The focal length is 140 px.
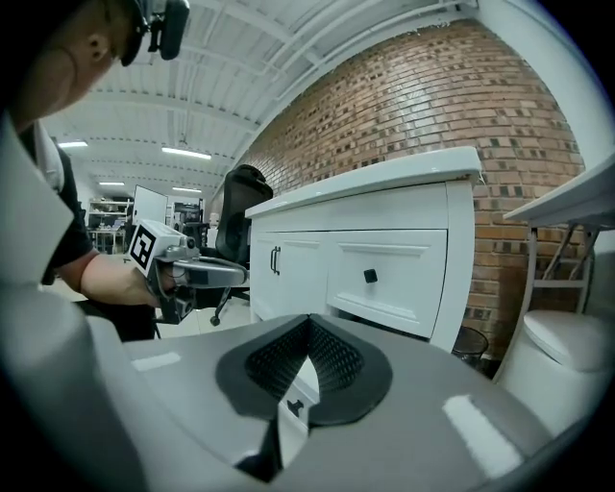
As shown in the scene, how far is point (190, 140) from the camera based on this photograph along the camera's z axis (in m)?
2.508

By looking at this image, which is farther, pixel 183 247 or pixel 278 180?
pixel 278 180

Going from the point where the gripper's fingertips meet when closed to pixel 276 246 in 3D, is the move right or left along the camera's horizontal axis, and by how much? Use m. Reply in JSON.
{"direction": "left", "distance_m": 0.142}

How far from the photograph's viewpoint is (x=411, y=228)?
0.850ft

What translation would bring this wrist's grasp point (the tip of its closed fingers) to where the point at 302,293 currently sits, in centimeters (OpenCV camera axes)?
(-1.7, 13.4, 41.2)

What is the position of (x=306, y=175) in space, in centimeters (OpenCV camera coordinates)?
(-2.4, -60.0, 121.4)

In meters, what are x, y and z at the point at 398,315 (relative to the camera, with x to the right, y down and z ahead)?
(0.197, 0.160, 0.269)

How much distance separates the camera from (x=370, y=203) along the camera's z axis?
0.328m

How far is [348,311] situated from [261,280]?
1.830 feet

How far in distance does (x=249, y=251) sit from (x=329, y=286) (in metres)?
0.820

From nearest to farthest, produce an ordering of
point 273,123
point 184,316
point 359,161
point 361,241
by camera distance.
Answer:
point 184,316, point 361,241, point 359,161, point 273,123

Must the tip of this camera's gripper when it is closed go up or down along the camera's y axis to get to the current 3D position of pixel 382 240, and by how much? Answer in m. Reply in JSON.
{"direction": "up", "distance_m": 0.058}

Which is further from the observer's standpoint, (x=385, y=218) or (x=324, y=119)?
(x=324, y=119)

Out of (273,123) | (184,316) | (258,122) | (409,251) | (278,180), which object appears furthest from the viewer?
(258,122)

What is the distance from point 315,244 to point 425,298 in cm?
33.1

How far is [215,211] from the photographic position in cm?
409.6

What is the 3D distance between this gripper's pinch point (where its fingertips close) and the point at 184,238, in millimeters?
240

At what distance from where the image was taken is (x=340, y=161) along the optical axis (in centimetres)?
93.9

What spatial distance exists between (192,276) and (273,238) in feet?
1.681

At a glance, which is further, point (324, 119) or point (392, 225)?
point (324, 119)

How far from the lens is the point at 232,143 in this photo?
289.4cm

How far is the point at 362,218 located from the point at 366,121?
89.4 centimetres

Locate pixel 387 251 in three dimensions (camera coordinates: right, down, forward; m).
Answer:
(0.173, 0.018, 0.295)

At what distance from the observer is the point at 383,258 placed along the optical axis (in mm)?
303

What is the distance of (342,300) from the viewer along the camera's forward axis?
1.258 feet

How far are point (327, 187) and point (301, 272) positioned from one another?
1.001ft

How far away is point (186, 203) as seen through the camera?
3727 millimetres
